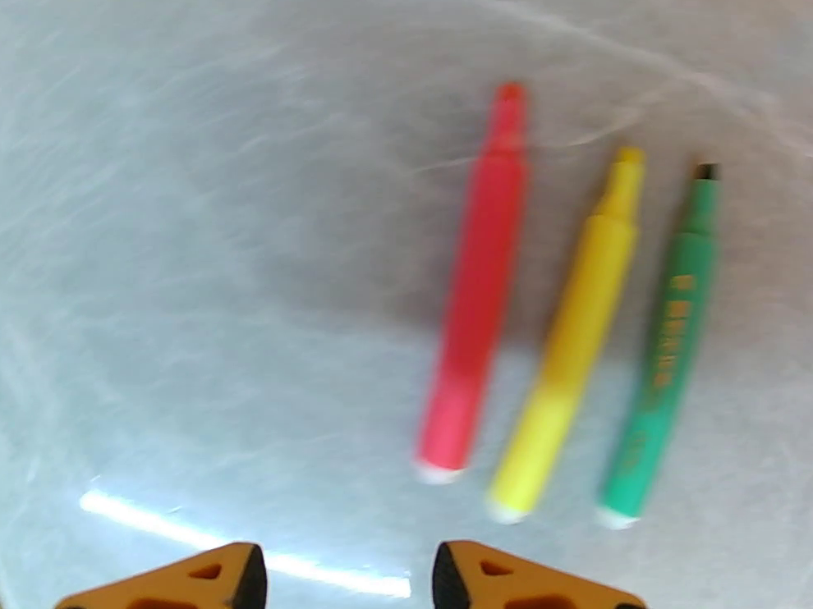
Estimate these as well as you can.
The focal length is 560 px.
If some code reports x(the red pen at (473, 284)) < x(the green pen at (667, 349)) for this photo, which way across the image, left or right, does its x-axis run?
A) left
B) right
B
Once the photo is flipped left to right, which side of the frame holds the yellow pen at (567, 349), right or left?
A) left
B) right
A
